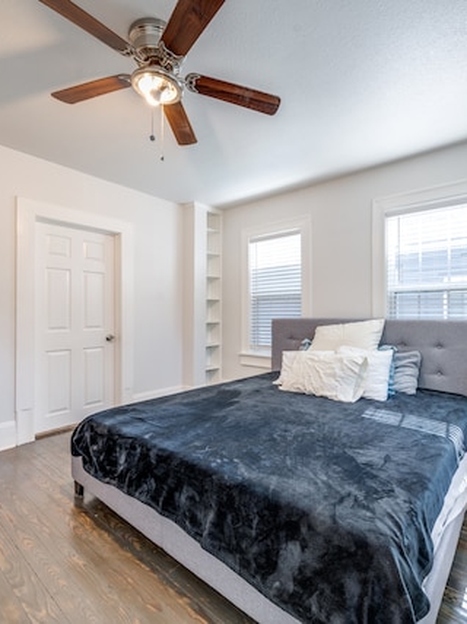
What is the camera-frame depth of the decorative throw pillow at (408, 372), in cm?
256.2
